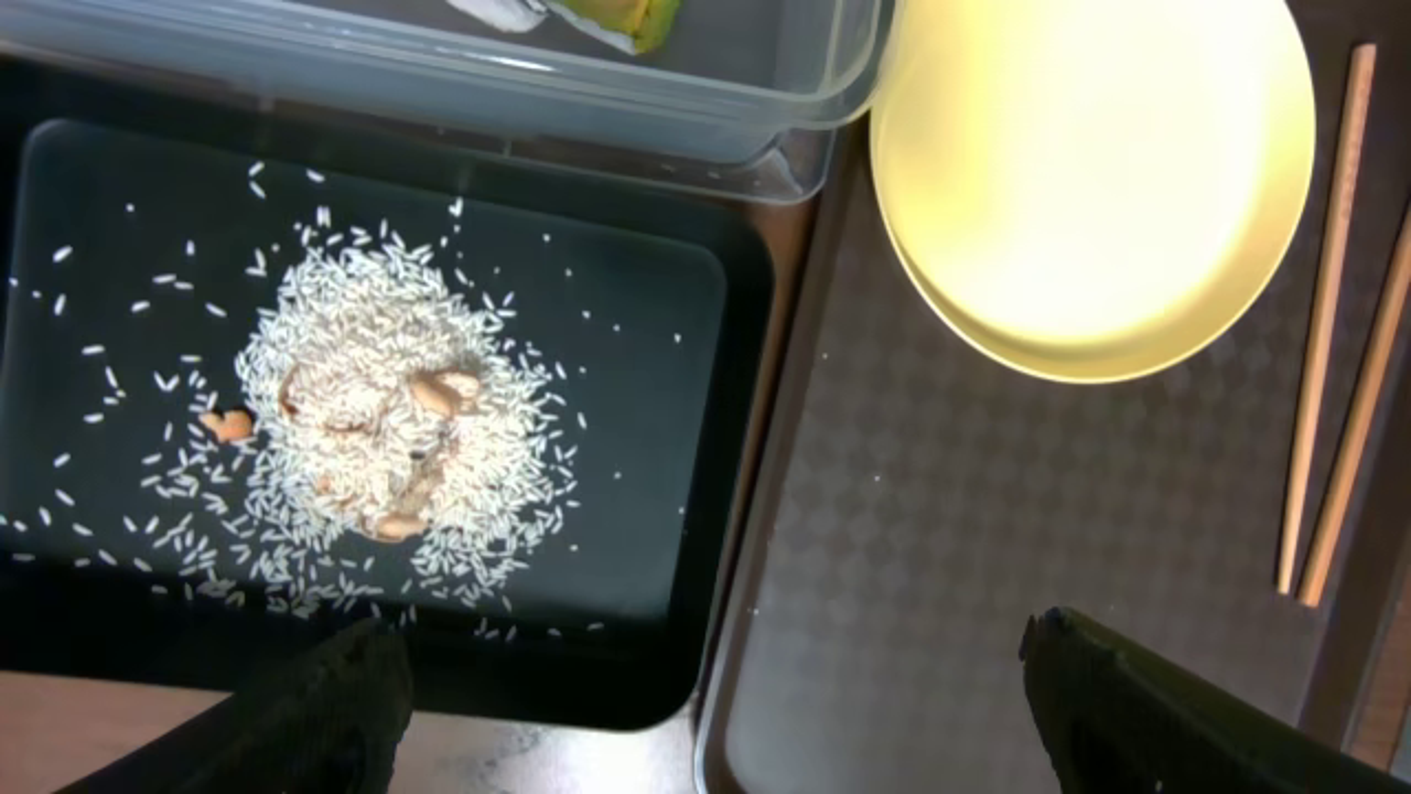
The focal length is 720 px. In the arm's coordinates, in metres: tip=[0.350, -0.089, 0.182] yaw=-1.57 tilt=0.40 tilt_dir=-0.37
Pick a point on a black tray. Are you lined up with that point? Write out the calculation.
Black tray: at (111, 144)
Where the gripper would land: (634, 444)
Gap right in the picture ~ -0.181 m
Gap up in the picture ~ 0.106 m
Picture right, in the arm's axes = (cos(yaw), sin(yaw)) = (cos(-1.57), sin(-1.57)) = (0.001, -1.000)
Picture up, in the arm's axes = (-sin(yaw), cos(yaw)) = (1.000, 0.001)
Move = gap right * picture right + gap up * picture up = -0.181 * (0.001, -1.000) + 0.106 * (1.000, 0.001) = (0.106, 0.181) m
Goal = tip + move = (0.350, -0.089) + (0.106, 0.181) = (0.456, 0.092) m
Distance to move = sqrt(0.106**2 + 0.181**2) = 0.210 m
Lined up (within 0.02 m)? 0.210 >= 0.02, so no
